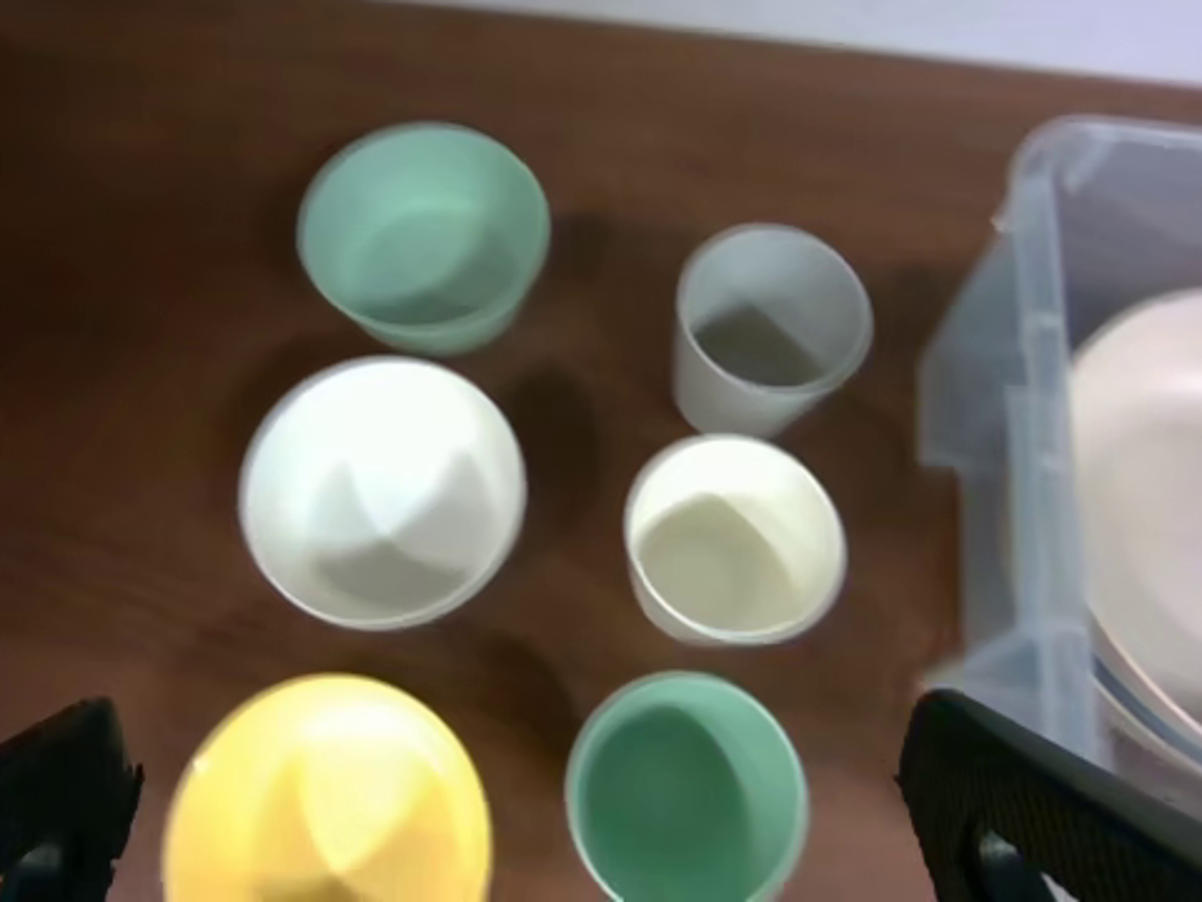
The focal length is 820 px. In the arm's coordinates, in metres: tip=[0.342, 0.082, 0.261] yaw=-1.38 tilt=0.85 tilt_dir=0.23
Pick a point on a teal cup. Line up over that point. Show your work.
Teal cup: at (687, 787)
Spot straight below the gripper: (548, 778)
Offset right in the image ~ 0.056 m
Offset up in the image ~ -0.004 m
Image right, in the arm's axes = (cos(yaw), sin(yaw)) = (cos(-1.38), sin(-1.38)) = (0.190, -0.982)
Image up, in the arm's axes = (-sin(yaw), cos(yaw)) = (0.982, 0.190)
Move = offset right * image right + offset up * image up = 0.056 * (0.190, -0.982) + (-0.004) * (0.982, 0.190) = (0.007, -0.056) m
New position = tip + move = (0.342, 0.082) + (0.007, -0.056) = (0.349, 0.026) m
Length of the move = sqrt(0.007**2 + (-0.056)**2) = 0.056 m
Lined up before the move (within 0.02 m)? 0.056 >= 0.02, so no
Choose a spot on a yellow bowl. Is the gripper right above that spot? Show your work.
Yellow bowl: at (329, 800)
Spot straight below the gripper: (548, 778)
Offset right in the image ~ -0.095 m
Offset up in the image ~ -0.010 m
Image right, in the arm's axes = (cos(yaw), sin(yaw)) = (cos(-1.38), sin(-1.38)) = (0.190, -0.982)
Image up, in the arm's axes = (-sin(yaw), cos(yaw)) = (0.982, 0.190)
Move = offset right * image right + offset up * image up = -0.095 * (0.190, -0.982) + (-0.010) * (0.982, 0.190) = (-0.028, 0.091) m
New position = tip + move = (0.342, 0.082) + (-0.028, 0.091) = (0.314, 0.173) m
Length of the move = sqrt((-0.028)**2 + 0.091**2) = 0.095 m
Lined up (within 0.02 m)? 0.095 >= 0.02, so no
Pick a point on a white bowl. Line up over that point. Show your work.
White bowl: at (384, 489)
Spot straight below the gripper: (548, 778)
Offset right in the image ~ -0.081 m
Offset up in the image ~ 0.130 m
Image right, in the arm's axes = (cos(yaw), sin(yaw)) = (cos(-1.38), sin(-1.38)) = (0.190, -0.982)
Image up, in the arm's axes = (-sin(yaw), cos(yaw)) = (0.982, 0.190)
Move = offset right * image right + offset up * image up = -0.081 * (0.190, -0.982) + 0.130 * (0.982, 0.190) = (0.112, 0.104) m
New position = tip + move = (0.342, 0.082) + (0.112, 0.104) = (0.454, 0.186) m
Length of the move = sqrt(0.112**2 + 0.104**2) = 0.153 m
Lined up before the move (within 0.02 m)? 0.153 >= 0.02, so no
